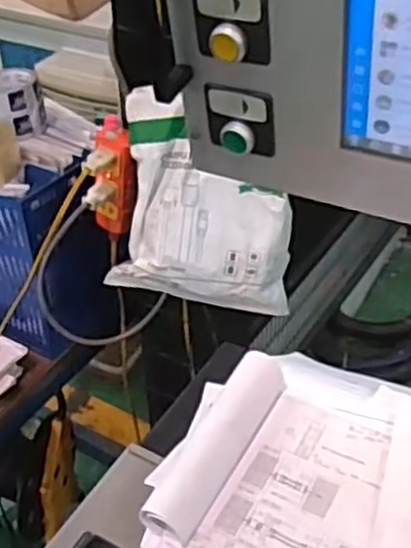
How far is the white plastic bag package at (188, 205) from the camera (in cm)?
93.5
